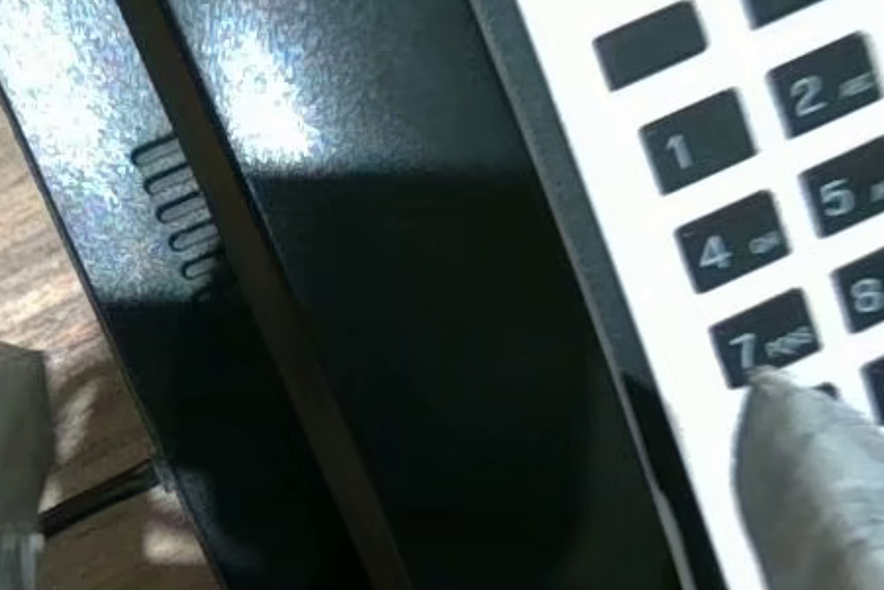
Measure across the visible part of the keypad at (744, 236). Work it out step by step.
Physical size ≈ 1.5 cm
Edge pixels: (687, 262), (778, 221)
Size in the image = √((778 − 687)² + (262 − 221)²) = 100 px
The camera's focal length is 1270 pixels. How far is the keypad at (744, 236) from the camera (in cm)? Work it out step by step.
Depth = focal length × physical size ÷ size in the image = 1270 × 1.5 ÷ 100 = 19.1 cm
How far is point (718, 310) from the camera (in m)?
0.189
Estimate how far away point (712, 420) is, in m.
0.191
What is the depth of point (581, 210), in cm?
18.2
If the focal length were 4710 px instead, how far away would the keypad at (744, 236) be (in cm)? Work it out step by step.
Depth = focal length × physical size ÷ size in the image = 4710 × 1.5 ÷ 100 = 70.7 cm
